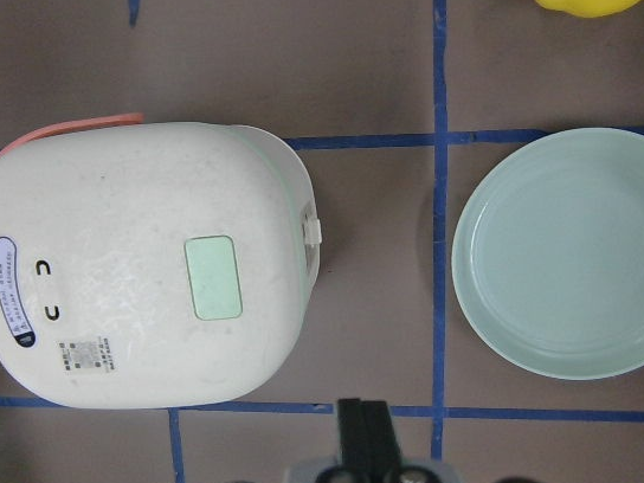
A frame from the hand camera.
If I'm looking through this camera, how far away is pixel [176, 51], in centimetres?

~44.8 centimetres

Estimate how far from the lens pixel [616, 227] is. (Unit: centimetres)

~43.2 centimetres

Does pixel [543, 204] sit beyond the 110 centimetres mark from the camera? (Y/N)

N

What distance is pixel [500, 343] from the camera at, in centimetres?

~45.0 centimetres

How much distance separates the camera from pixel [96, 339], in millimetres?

~303 millimetres

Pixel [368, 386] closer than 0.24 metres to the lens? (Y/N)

N

